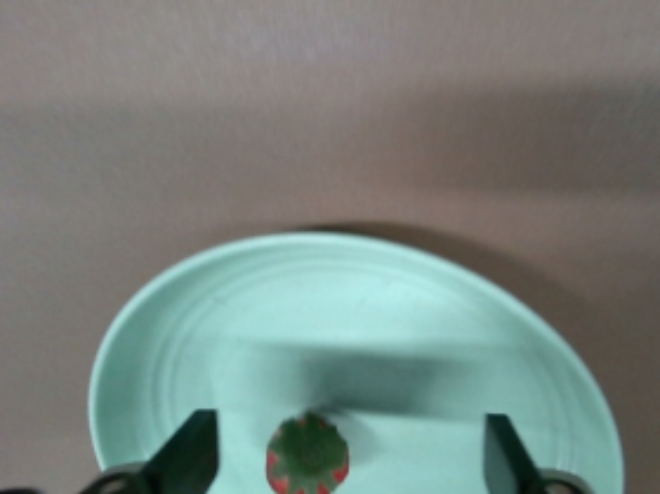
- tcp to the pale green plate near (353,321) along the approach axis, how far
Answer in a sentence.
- Along the tool axis, the pale green plate near (353,321) sits beyond the tool tip by 1.0 cm.
